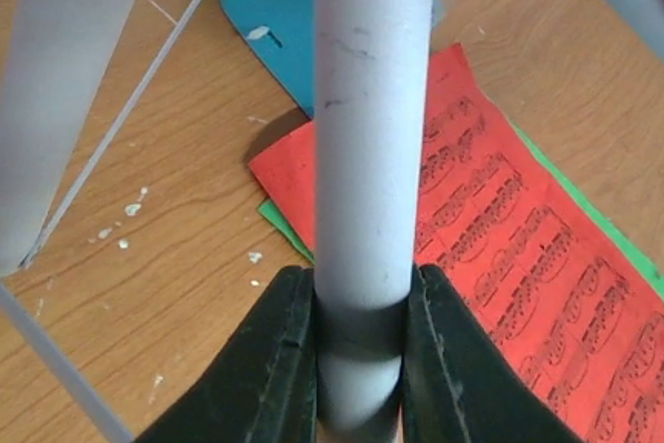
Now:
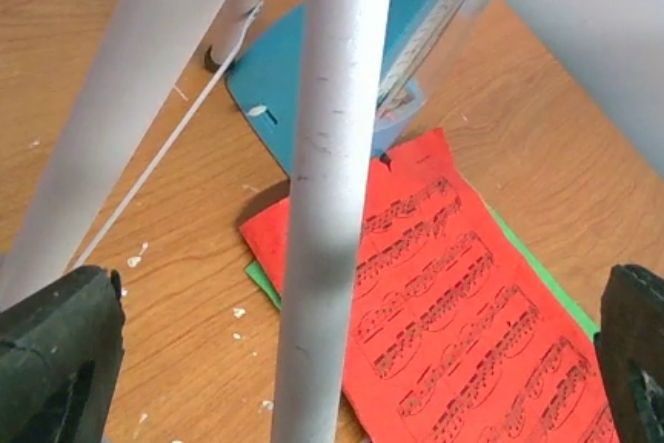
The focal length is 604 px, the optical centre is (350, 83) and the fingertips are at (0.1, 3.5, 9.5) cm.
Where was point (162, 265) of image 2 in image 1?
[165, 211]
